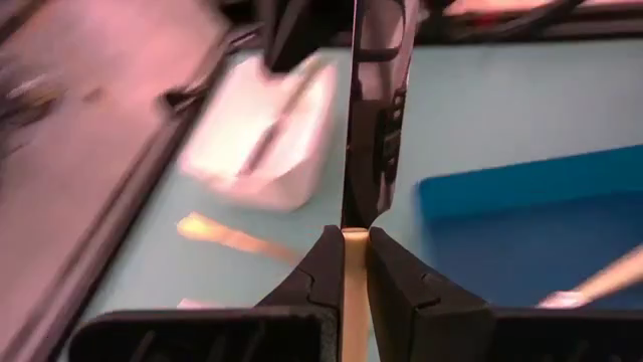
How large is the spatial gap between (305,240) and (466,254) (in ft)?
0.566

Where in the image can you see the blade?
(354, 111)

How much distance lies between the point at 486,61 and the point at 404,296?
517 mm

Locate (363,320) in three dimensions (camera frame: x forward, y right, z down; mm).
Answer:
(99, 12, 41)

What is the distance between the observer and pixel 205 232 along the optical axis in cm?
40.7

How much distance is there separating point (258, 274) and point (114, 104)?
2.362 metres

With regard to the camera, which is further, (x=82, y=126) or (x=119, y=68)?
(x=119, y=68)

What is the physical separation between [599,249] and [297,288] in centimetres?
36.6

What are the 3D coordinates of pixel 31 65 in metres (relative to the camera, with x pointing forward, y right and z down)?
(2.695, -2.447, -0.987)

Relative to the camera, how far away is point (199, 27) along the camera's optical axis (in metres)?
2.534

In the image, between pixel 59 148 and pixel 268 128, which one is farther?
pixel 59 148

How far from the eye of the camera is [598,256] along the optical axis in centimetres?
30.6

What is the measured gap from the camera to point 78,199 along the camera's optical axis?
68.90 inches

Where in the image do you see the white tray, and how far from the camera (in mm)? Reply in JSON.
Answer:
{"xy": [263, 131], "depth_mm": 480}

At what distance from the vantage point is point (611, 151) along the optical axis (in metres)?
0.295

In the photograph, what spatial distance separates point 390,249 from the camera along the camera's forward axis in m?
0.086

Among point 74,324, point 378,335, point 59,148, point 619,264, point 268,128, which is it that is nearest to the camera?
point 378,335

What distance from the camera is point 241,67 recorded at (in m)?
0.453

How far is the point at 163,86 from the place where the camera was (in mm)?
2182
